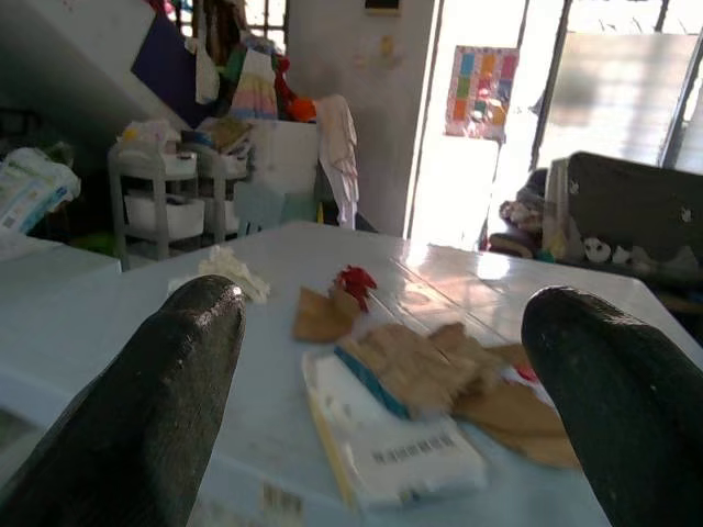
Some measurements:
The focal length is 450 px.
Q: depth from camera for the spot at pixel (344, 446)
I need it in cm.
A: 30.8cm
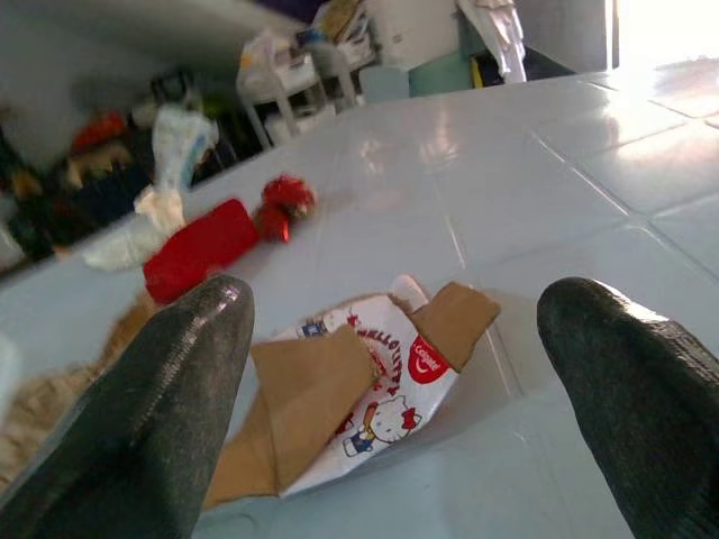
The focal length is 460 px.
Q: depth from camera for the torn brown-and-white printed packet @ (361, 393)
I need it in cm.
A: 19.7cm
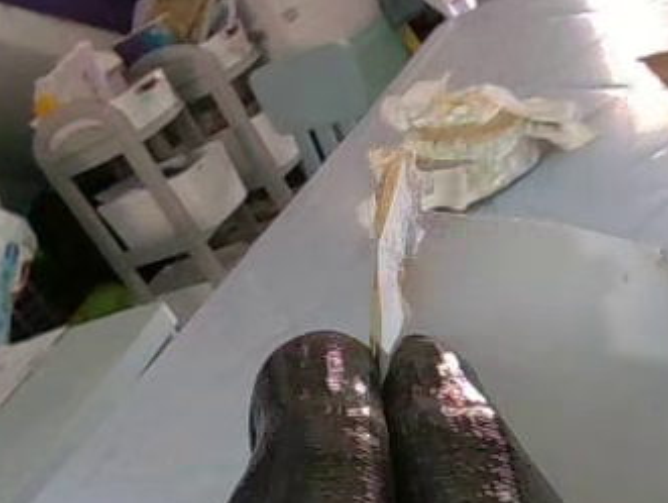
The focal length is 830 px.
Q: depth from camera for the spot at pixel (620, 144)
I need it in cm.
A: 39.9cm
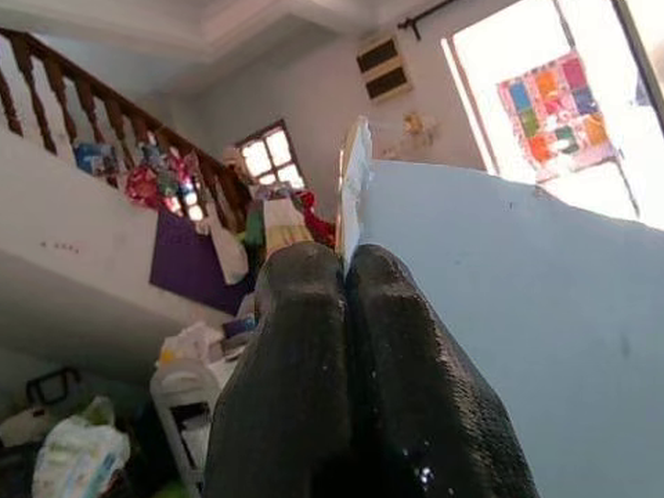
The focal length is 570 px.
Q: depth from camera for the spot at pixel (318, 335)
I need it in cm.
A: 6.7cm
